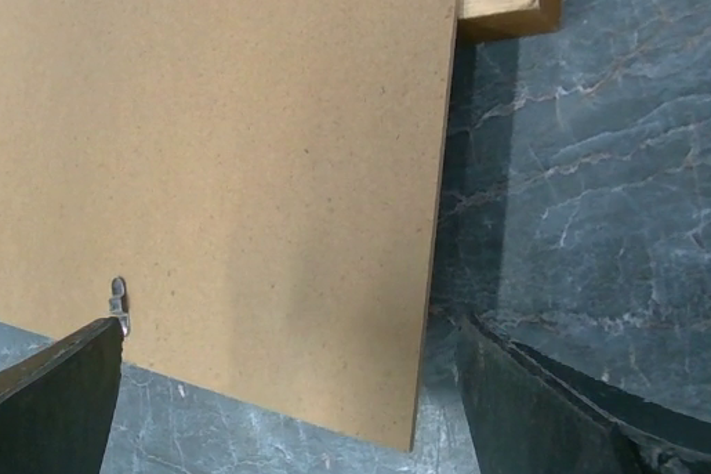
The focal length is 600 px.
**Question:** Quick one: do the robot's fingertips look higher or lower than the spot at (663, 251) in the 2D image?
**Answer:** Lower

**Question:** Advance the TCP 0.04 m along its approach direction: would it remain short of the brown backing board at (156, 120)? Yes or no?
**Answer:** Yes

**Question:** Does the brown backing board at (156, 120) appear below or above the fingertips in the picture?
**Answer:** Above

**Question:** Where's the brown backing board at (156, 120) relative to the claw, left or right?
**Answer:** left

